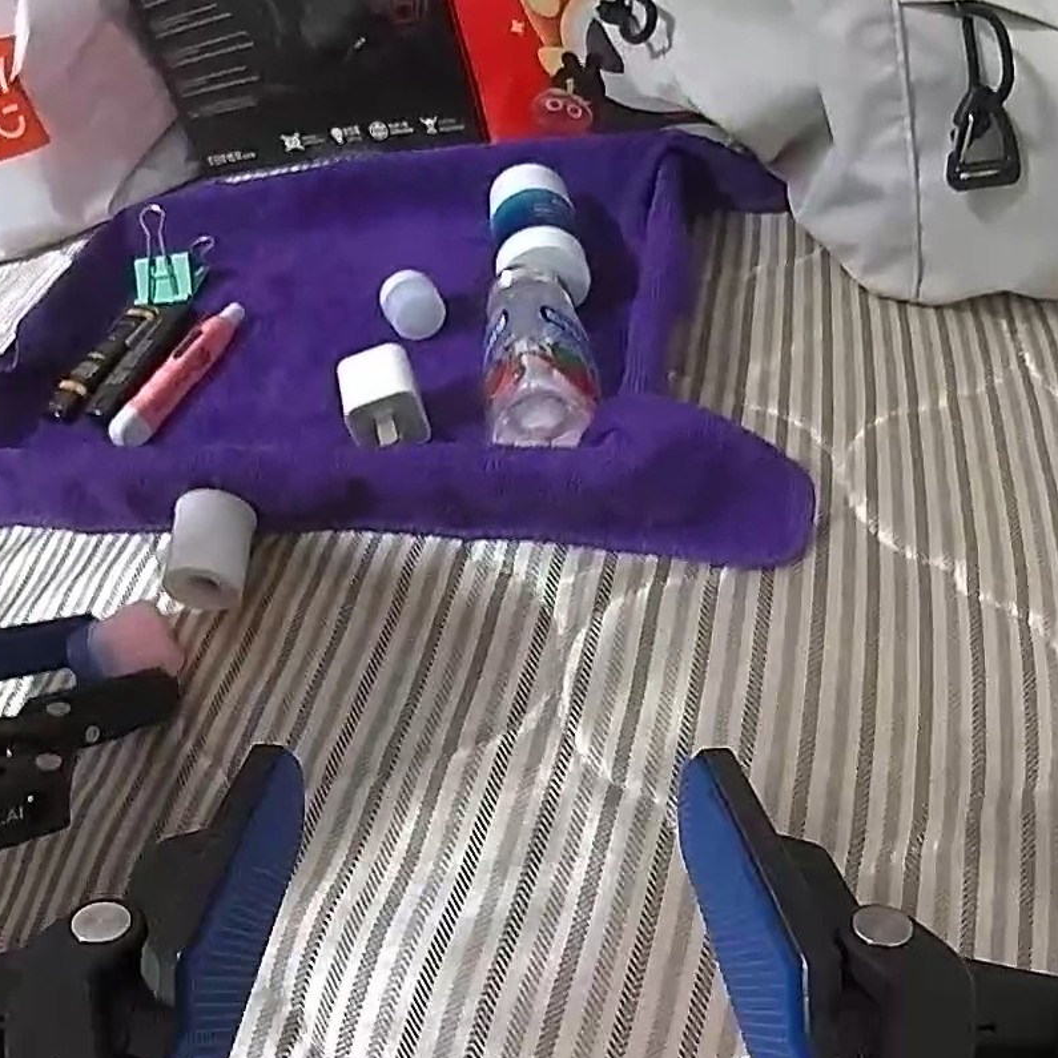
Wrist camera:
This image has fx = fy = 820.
**Question:** Numbering the items starting from the image's right edge, which gets number 1, the small bottle at (538, 359) or the white cylinder at (212, 529)?
**Answer:** the small bottle

**Question:** Which way should the wrist shift in the image, right or left, to go from hovering above the small bottle at (538, 359) to hovering above the white cylinder at (212, 529)?
**Answer:** left

**Question:** Using top-left origin pixel coordinates, which of the white cylinder at (212, 529) or the small bottle at (538, 359) has the minimum vertical coordinate?
**Answer:** the small bottle

